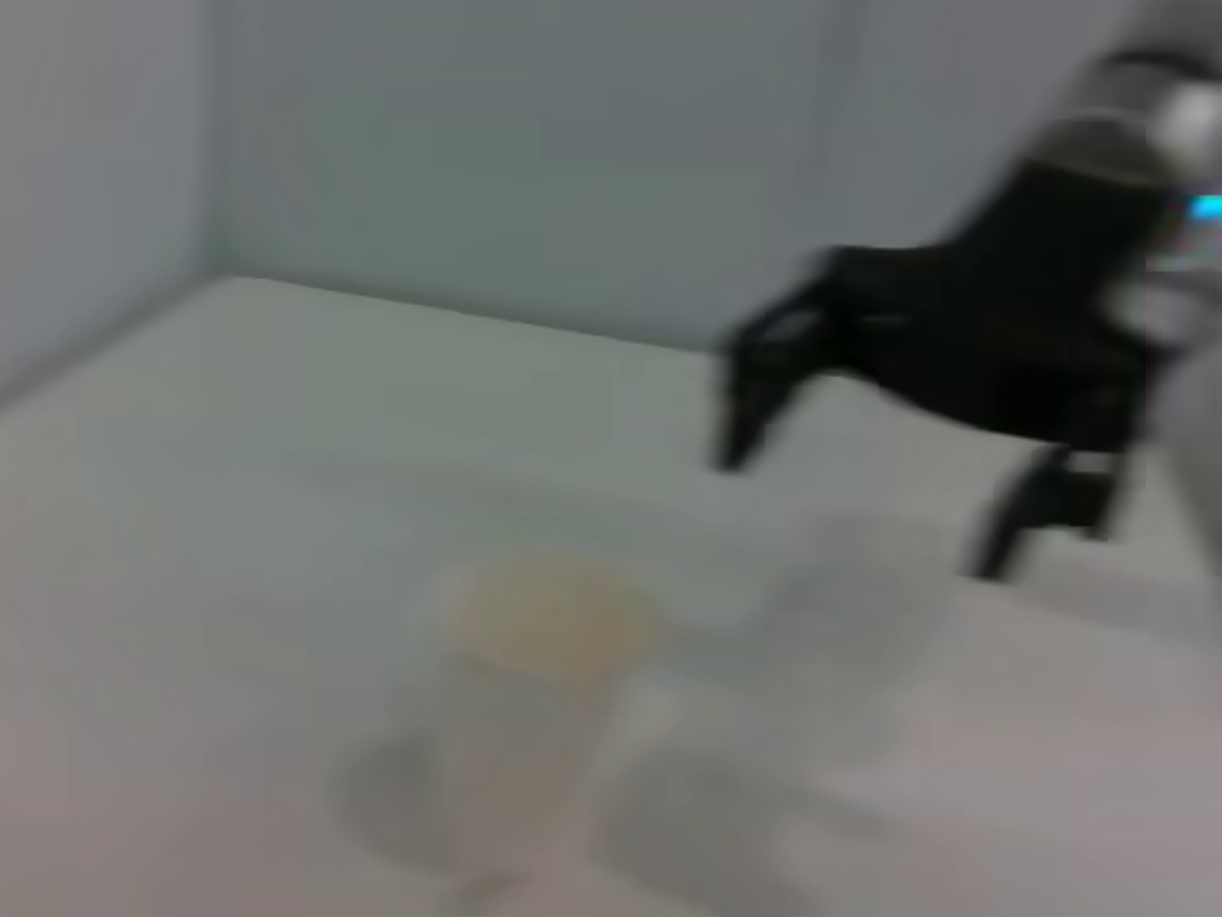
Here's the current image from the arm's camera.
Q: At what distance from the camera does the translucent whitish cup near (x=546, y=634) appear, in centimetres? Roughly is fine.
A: Estimated at 47 centimetres.
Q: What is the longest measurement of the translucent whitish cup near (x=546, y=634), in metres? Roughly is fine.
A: Around 0.09 metres long.
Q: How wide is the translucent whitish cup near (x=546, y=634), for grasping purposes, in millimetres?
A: I'd estimate 50 millimetres.
